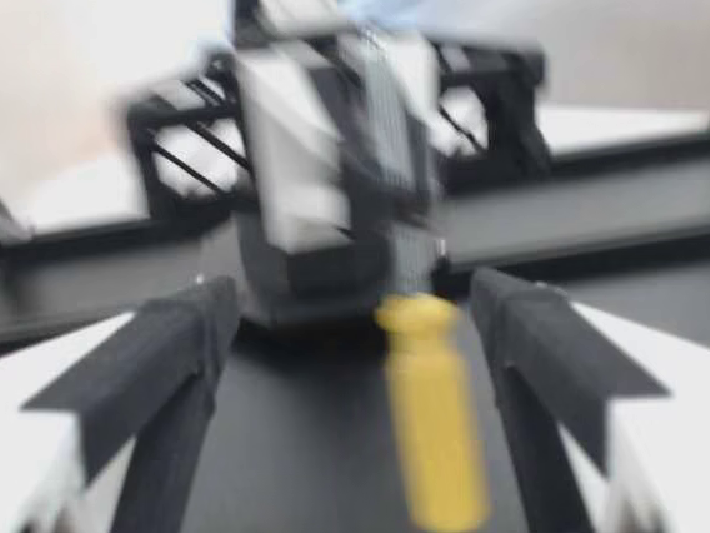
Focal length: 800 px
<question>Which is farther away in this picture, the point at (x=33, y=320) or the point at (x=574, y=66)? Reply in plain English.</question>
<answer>The farther one is the point at (x=574, y=66).</answer>
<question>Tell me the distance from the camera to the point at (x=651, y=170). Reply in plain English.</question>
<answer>About 78.6 cm.</answer>
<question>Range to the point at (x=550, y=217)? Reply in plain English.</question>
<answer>Its depth is about 72.3 cm.</answer>
